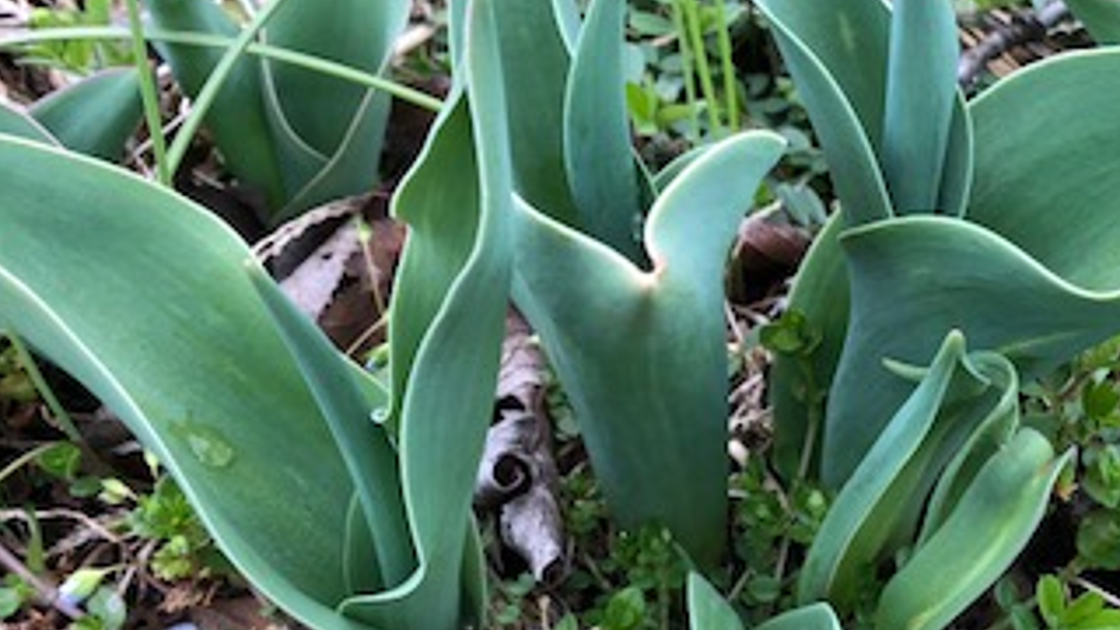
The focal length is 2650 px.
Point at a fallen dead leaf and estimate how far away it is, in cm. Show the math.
Location: (523, 463)
Edge pixels: (512, 327), (540, 582)
Apparent size = √((540 - 512)² + (582 - 327)²) = 257 px
True size ≈ 5.1 cm
Depth = focal length · true size / apparent size = 2650 · 5.1 / 257 = 52.6 cm
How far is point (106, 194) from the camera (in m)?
0.44
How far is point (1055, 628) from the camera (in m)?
0.50
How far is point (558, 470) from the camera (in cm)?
53.6
